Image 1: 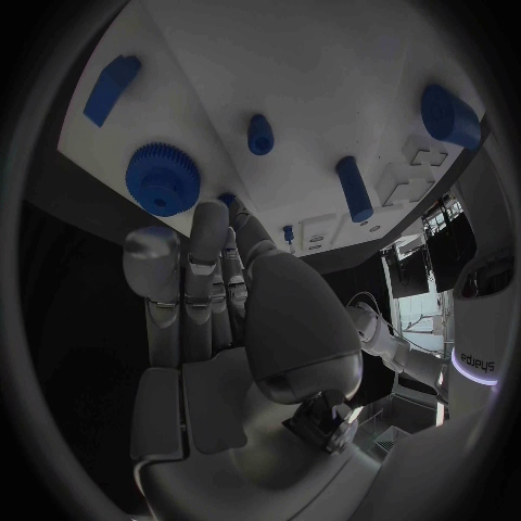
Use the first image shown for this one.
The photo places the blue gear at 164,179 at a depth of 8.3 centimetres.
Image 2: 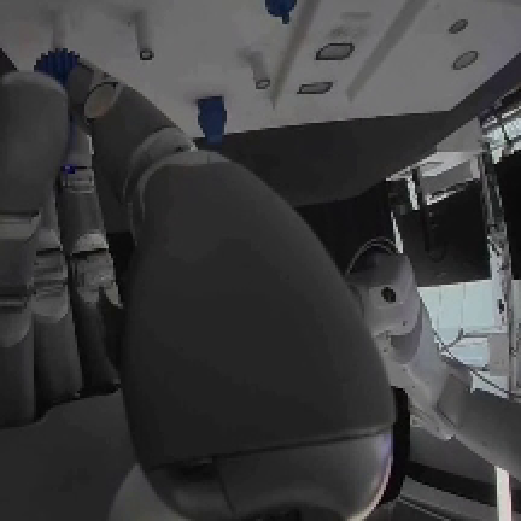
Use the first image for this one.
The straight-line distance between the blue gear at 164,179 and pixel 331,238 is 27.5 centimetres.
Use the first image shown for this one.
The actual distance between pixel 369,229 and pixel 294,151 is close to 23.2 centimetres.
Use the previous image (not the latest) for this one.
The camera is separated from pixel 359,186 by 8.0 centimetres.
